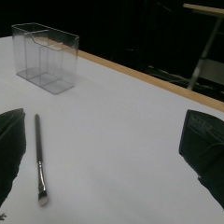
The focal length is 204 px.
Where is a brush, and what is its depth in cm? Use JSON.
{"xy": [39, 159], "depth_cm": 25.2}
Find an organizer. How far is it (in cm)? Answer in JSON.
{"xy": [46, 56], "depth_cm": 35.7}
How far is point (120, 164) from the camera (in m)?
0.26
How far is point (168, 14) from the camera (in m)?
1.69
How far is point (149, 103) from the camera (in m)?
0.40
